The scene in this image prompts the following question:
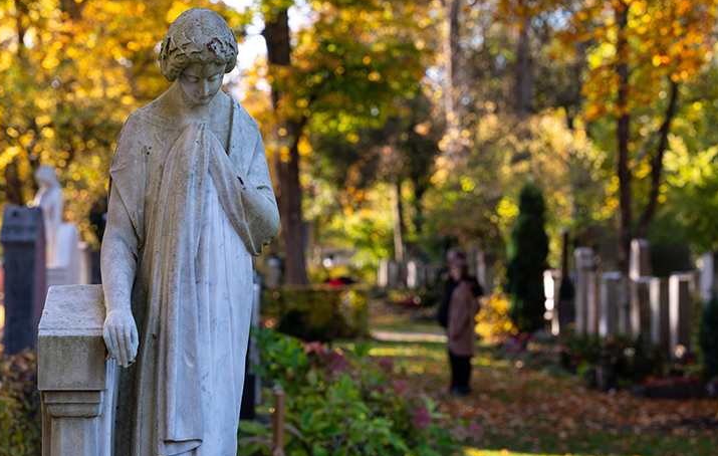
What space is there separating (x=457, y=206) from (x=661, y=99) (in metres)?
6.39

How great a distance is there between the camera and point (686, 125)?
930 inches

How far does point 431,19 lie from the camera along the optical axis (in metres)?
27.0

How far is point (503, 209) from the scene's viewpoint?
2386 cm

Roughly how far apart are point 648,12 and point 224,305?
10.7m

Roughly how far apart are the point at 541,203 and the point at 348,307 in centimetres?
504

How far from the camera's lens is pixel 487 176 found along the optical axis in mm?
24224

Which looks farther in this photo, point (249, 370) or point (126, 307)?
point (249, 370)

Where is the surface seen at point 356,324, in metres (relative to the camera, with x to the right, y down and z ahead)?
(-0.05, 2.25, 18.50)

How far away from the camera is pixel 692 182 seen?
25806 mm

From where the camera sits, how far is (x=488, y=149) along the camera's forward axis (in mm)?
25767

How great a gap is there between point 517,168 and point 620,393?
12.9 metres

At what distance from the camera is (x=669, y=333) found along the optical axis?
12084mm

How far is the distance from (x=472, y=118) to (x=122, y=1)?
16.1 metres

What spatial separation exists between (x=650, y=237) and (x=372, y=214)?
17.2 m

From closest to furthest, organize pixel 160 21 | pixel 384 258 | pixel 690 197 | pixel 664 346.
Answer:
pixel 664 346 → pixel 160 21 → pixel 690 197 → pixel 384 258

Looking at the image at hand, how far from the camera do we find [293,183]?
17797 mm

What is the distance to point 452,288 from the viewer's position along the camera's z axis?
1156 centimetres

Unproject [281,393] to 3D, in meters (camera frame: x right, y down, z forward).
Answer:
(-0.44, 0.95, 4.59)

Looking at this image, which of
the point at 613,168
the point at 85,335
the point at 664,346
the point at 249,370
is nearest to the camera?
the point at 85,335

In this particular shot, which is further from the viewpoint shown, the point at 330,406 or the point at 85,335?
the point at 330,406

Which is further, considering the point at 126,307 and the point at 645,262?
the point at 645,262

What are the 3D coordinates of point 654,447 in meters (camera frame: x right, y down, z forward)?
(3.10, 2.30, 8.34)
